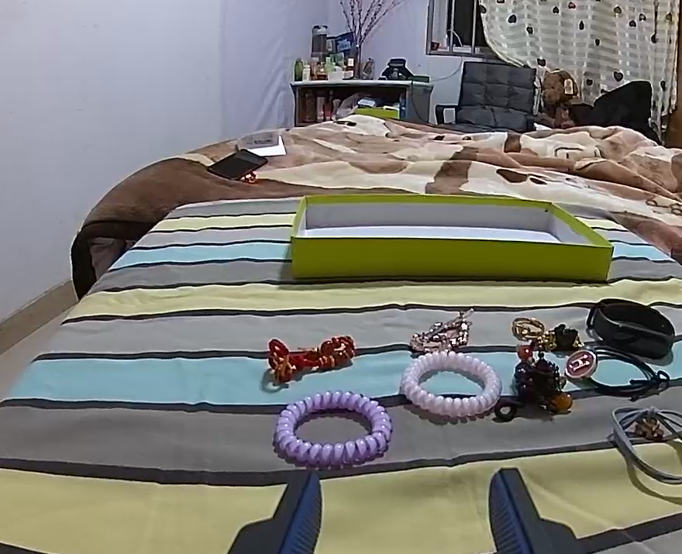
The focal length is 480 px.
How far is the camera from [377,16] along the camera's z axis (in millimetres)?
2778

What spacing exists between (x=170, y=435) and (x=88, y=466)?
0.045m

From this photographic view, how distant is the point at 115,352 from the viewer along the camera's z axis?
28.4 centimetres

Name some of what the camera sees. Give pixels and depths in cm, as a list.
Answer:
- striped cloth (176, 509): 16.9 cm
- purple coil (333, 429): 21.5 cm
- green box (449, 257): 37.2 cm
- pink coil (451, 385): 24.4 cm
- red knot (306, 356): 26.7 cm

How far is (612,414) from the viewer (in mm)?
196

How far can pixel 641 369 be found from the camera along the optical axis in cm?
25.2

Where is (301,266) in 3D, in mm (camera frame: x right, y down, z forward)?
(-31, -9, 377)

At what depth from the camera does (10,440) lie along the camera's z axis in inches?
7.95

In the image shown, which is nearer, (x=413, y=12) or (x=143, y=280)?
(x=143, y=280)

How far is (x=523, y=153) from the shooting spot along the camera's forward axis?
1.395 meters

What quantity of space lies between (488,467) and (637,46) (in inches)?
115.90

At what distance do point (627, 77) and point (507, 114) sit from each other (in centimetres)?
78.7

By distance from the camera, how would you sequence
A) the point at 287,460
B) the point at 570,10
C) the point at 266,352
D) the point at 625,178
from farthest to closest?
the point at 570,10
the point at 625,178
the point at 266,352
the point at 287,460

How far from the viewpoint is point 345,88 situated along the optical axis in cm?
277.3

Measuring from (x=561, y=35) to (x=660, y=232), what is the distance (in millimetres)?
2189

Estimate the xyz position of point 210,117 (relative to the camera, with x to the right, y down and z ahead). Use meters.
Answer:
(-0.628, -0.771, 2.132)

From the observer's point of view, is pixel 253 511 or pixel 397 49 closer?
pixel 253 511

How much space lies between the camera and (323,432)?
8.38 inches
